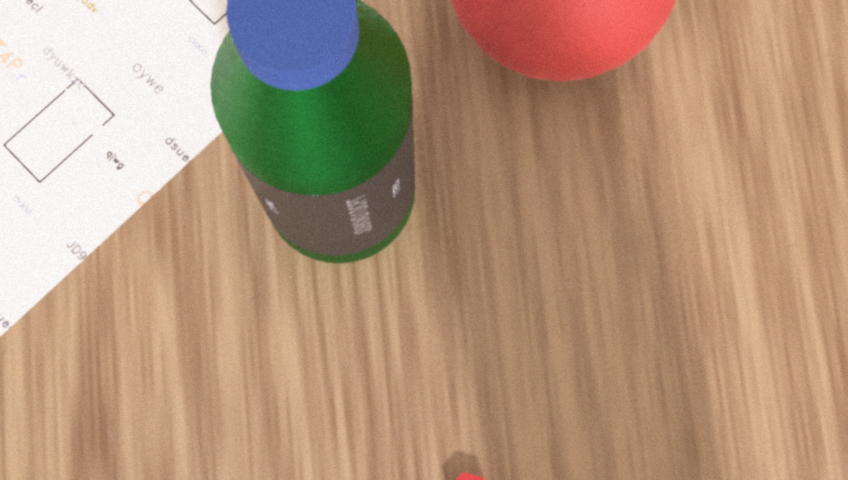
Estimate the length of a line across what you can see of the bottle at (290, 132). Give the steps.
Physical size ≈ 5.5 cm
Edges: (222, 132), (413, 132)
Apparent size = 413 − 222 = 191 px
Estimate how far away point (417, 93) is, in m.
0.449
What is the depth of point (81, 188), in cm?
44.1
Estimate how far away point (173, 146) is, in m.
0.444
